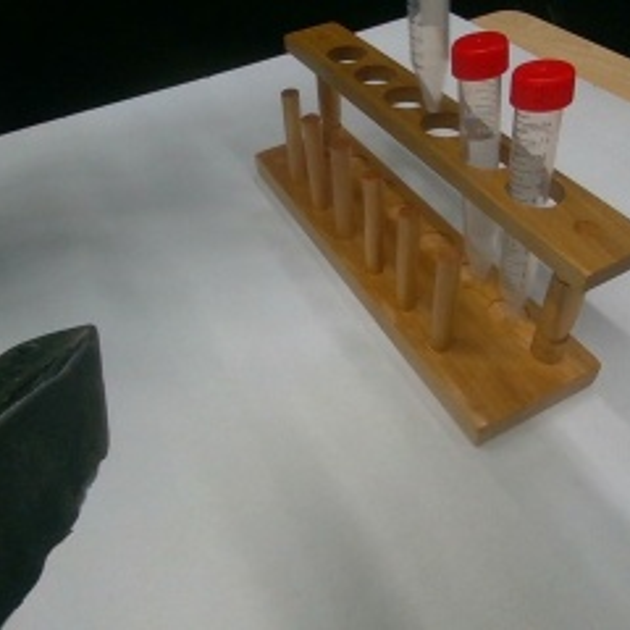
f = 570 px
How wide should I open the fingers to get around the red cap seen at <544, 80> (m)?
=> 0.019
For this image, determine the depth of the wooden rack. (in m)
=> 0.256
